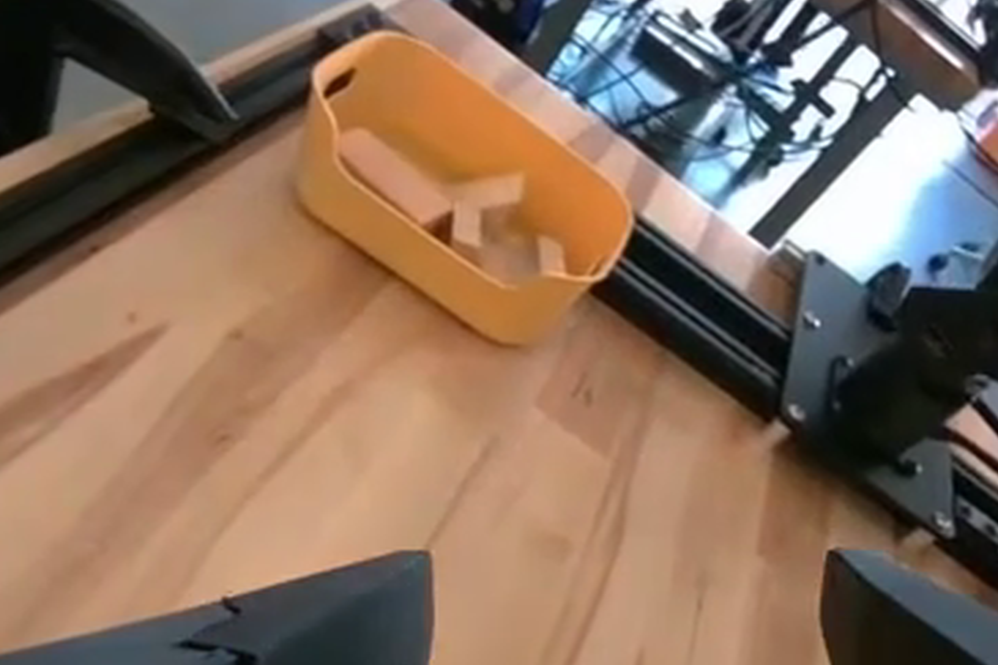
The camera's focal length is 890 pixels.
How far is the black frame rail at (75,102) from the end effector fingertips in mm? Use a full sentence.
The black frame rail at (75,102) lies roughly 381 millimeters from the fingertips.

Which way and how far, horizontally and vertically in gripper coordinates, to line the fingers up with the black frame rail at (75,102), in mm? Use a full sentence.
In gripper coordinates, pointing the fingers straight at the black frame rail at (75,102) calls for a shift of 215 millimeters to the left and 62 millimeters up.

